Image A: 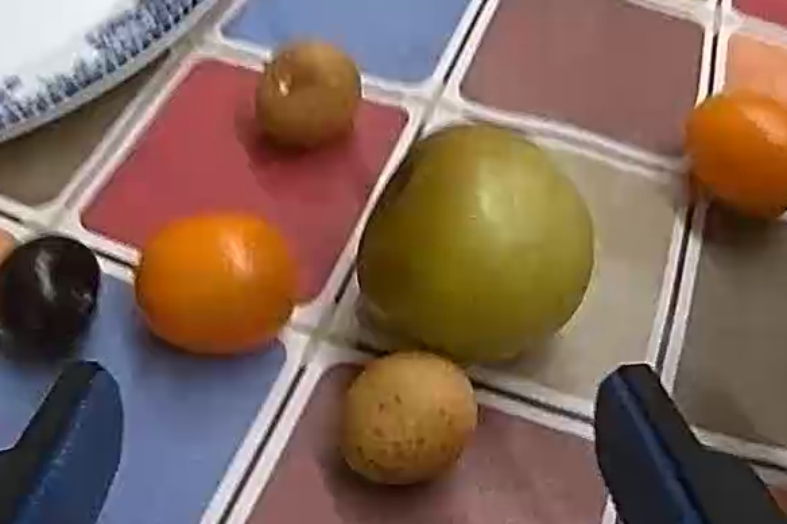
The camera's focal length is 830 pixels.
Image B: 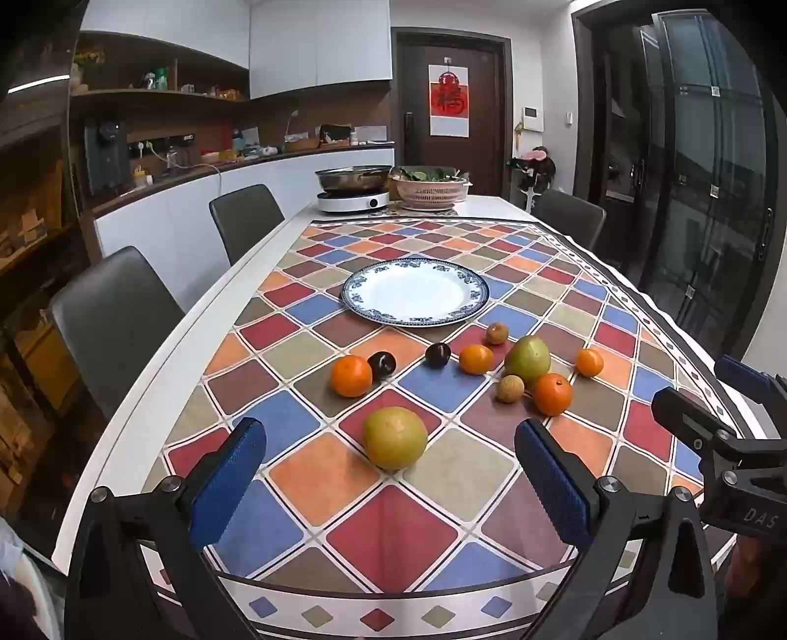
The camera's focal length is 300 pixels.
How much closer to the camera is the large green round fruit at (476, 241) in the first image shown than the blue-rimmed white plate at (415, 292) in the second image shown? 30.3 cm.
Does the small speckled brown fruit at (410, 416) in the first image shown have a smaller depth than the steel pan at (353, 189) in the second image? Yes.
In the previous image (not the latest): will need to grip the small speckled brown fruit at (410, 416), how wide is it 2.6 cm.
